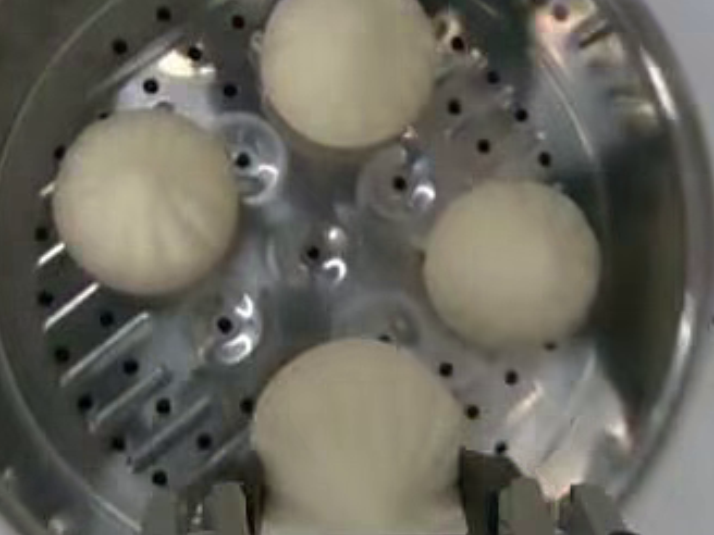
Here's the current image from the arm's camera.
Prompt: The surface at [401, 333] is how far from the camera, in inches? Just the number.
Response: 13

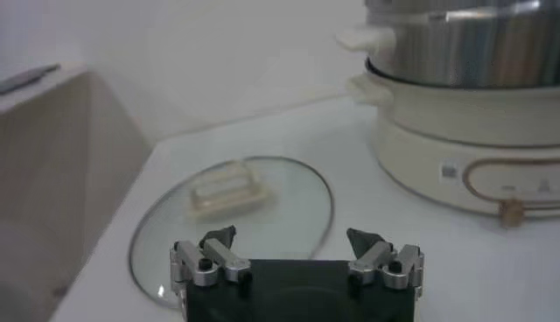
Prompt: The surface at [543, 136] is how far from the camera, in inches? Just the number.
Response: 10

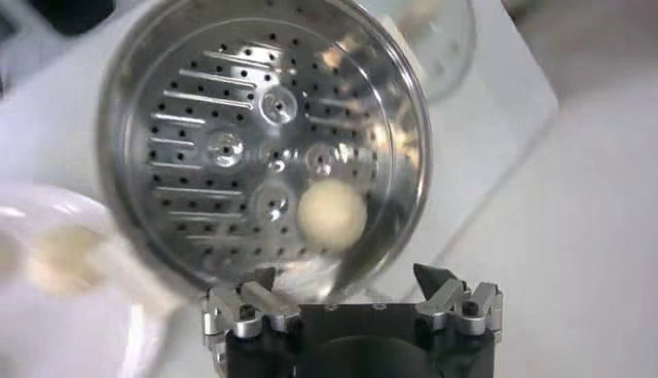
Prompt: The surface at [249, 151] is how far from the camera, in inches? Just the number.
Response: 14

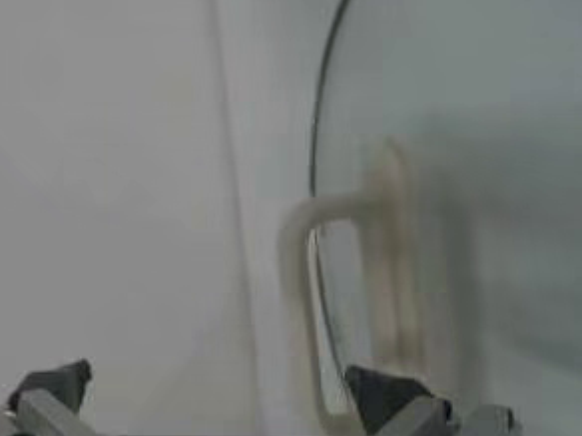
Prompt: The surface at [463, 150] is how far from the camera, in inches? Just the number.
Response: 9

